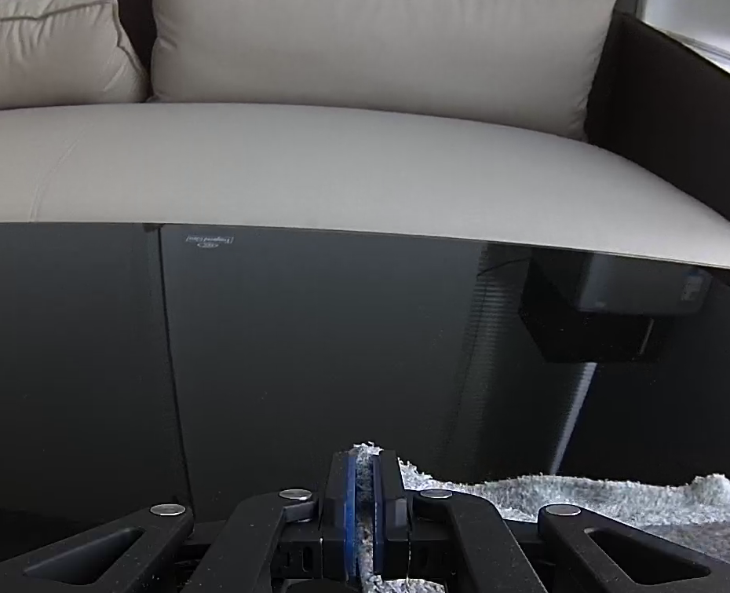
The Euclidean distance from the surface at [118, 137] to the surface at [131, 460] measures 66.9 cm.
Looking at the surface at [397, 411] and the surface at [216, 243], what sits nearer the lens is the surface at [397, 411].
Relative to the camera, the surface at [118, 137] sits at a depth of 77.7 cm.
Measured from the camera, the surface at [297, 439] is 26.1 cm away.
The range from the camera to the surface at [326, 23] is 101.4 cm.
